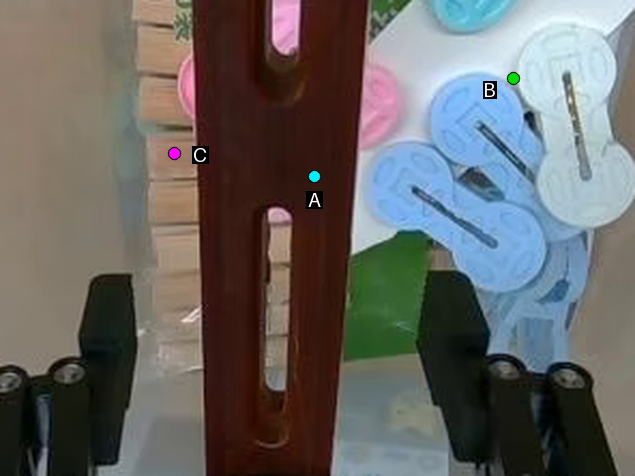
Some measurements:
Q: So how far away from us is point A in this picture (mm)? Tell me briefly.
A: In this image, the depth of point A is roughly 101 millimetres.
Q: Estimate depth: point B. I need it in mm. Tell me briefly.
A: The depth of point B is 236 millimetres.
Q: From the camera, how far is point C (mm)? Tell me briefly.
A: Point C is at a depth of 249 millimetres.
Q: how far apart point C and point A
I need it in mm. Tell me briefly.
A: Point C and point A are 155 millimetres apart.
